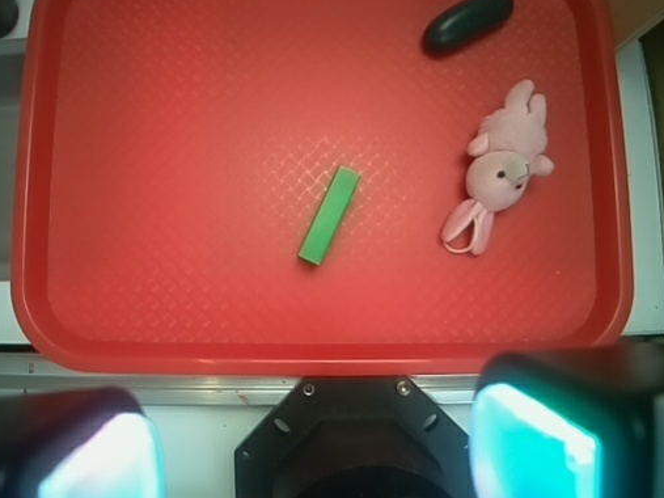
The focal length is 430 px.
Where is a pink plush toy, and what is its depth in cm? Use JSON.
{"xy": [506, 168], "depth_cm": 27.8}
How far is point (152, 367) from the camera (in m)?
0.281
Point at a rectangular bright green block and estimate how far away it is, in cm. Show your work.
Pixel: (330, 214)
Edge pixels: (308, 262), (350, 169)
Size in pixels = √((350 - 308)² + (262 - 169)²) = 102 px
Physical size ≈ 6.6 cm
Depth = focal length · physical size / size in pixels = 430 · 6.6 / 102 = 27.8 cm
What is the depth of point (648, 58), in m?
0.315
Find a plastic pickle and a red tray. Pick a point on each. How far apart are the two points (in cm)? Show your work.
Plastic pickle: pixel (466, 22), depth ≈ 29.4 cm
Red tray: pixel (185, 337), depth ≈ 29.6 cm
Difference across the image ≈ 29.4 cm
Depth difference = 29.6 - 29.4 = 0.2 cm
Total distance = √(difference across the image² + depth difference²) = √(29.4² + 0.2²) = 29.4 cm
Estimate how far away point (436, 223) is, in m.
0.304
